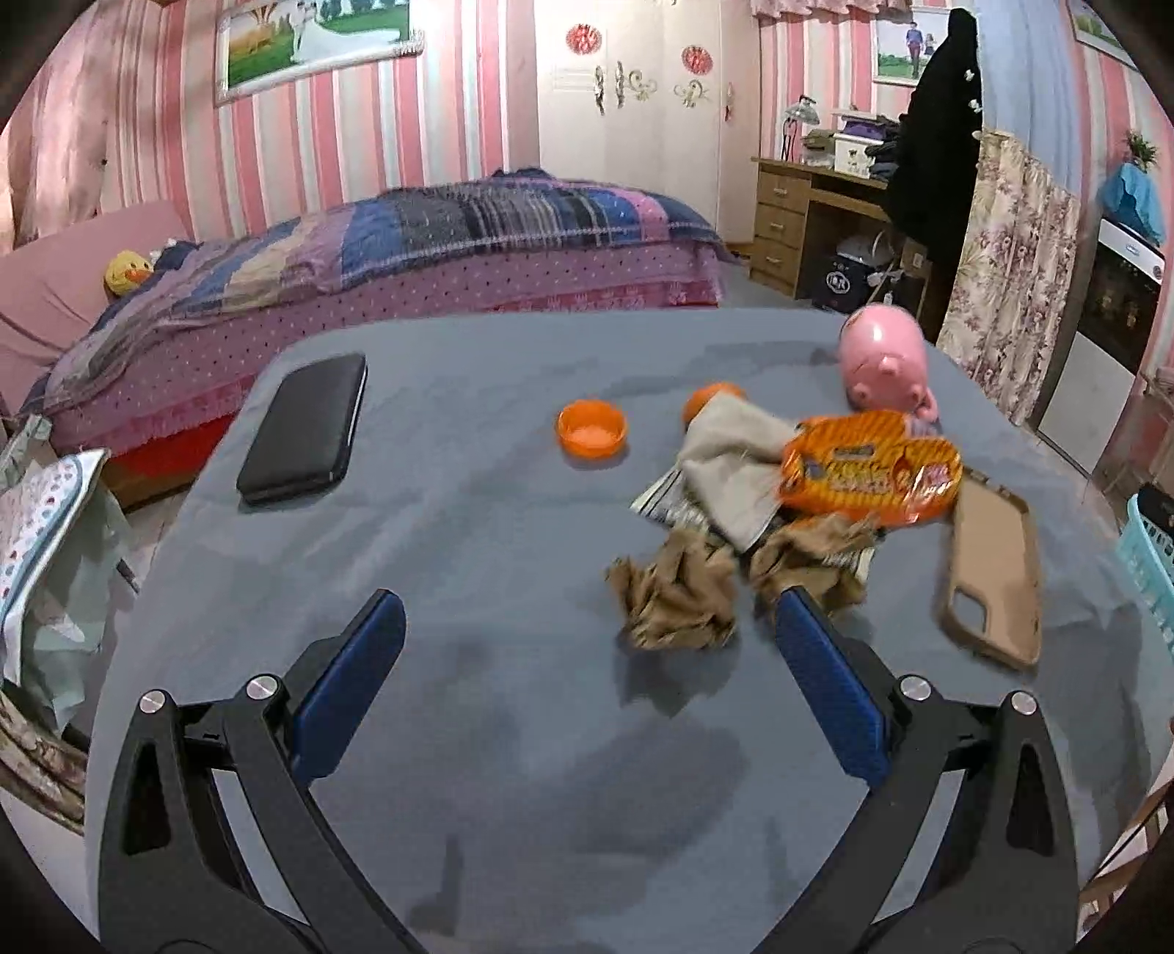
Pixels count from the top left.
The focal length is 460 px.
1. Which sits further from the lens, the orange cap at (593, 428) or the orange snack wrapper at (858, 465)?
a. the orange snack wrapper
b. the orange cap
b.
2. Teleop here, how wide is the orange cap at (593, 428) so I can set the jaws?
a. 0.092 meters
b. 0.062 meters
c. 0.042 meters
c.
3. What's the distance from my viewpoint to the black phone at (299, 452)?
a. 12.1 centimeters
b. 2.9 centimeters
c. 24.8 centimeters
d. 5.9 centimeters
c.
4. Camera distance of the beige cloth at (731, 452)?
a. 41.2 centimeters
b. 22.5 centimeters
b.
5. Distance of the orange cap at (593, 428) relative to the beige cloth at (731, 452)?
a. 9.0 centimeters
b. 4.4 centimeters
a.
